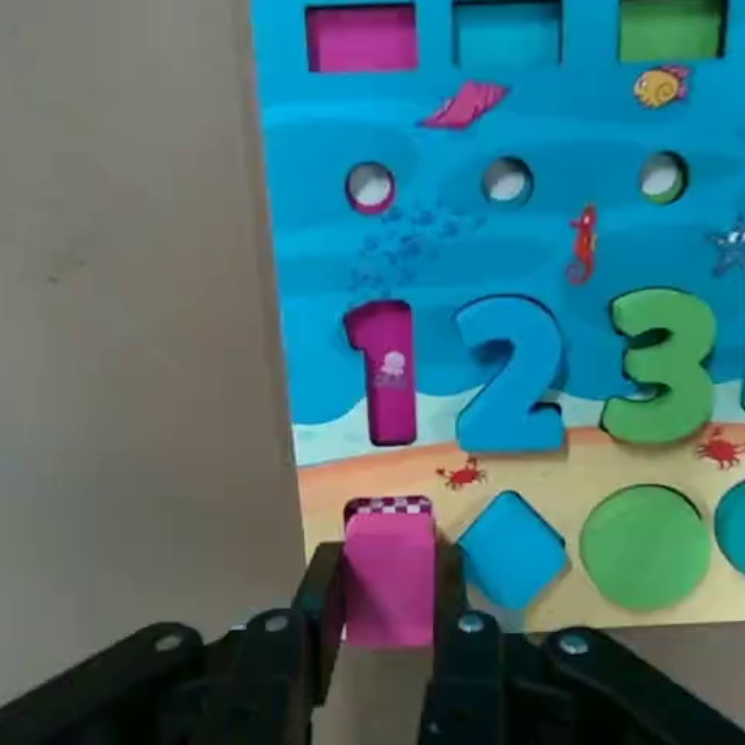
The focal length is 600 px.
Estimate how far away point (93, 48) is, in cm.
14.2
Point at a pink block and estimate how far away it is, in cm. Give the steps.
Location: (391, 559)
Opposite edges: (390, 514), (390, 647)
Span in pixels = 647 − 514 = 133 px
Physical span ≈ 3.3 cm
Depth = focal length × physical span / span in pixels = 600 × 3.3 / 133 = 14.9 cm
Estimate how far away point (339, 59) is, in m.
0.140
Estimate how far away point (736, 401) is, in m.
0.160
